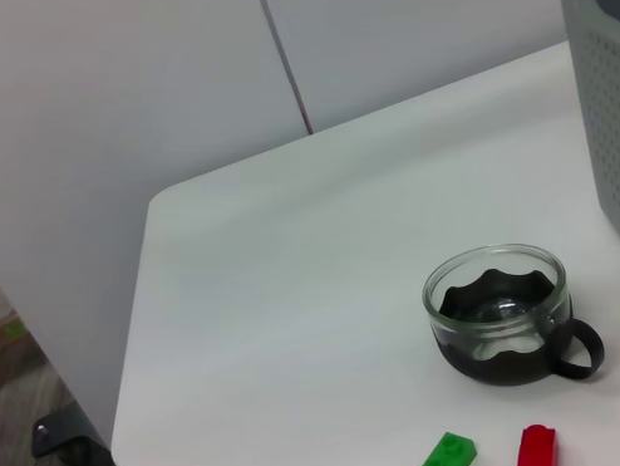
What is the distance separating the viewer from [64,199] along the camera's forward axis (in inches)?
32.42

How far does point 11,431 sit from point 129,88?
1.395 m

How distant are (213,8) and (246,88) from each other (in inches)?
3.44

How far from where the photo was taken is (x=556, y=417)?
0.383m

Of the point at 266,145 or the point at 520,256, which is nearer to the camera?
the point at 520,256

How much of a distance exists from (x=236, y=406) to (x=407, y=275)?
0.148m

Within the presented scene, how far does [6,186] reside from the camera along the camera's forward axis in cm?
80.9

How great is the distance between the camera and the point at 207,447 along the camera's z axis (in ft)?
1.477

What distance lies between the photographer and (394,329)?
0.483 meters

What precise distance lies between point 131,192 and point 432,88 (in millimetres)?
345

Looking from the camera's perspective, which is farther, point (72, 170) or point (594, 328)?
point (72, 170)

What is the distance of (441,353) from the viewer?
0.450 m

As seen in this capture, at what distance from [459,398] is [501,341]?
4.4cm

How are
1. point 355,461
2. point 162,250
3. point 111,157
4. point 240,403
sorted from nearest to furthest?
point 355,461, point 240,403, point 162,250, point 111,157

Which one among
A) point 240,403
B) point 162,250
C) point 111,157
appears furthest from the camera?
point 111,157

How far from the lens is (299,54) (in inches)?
30.53

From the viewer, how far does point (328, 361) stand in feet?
1.572

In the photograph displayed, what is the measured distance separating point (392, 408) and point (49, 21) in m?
0.518

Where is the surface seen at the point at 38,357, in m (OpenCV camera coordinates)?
(-0.758, 0.347, 2.136)

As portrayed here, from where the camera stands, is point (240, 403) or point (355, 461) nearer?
point (355, 461)

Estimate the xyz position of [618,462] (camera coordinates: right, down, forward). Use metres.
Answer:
(0.140, 0.104, 0.350)

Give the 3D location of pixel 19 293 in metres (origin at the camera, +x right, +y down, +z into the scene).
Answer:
(-0.334, 0.069, 0.878)

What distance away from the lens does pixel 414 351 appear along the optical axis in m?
0.460
